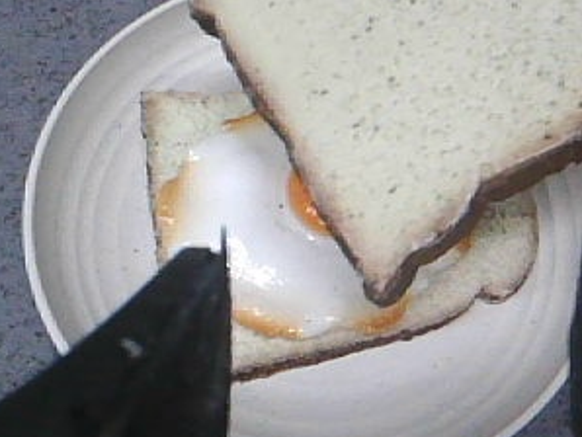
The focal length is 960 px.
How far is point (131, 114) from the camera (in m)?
0.355
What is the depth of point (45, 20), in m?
0.385
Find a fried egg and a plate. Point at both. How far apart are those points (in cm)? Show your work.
Fried egg: pixel (237, 190), depth ≈ 32.4 cm
Plate: pixel (389, 416), depth ≈ 31.2 cm
Gap across the image ≈ 8.9 cm
Depth gap = 32.4 - 31.2 = 1.2 cm
Total distance = sqrt(gap across the image^2 + depth gap^2) = sqrt(8.9^2 + 1.2^2) = 9.0 cm
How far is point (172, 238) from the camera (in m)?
0.315
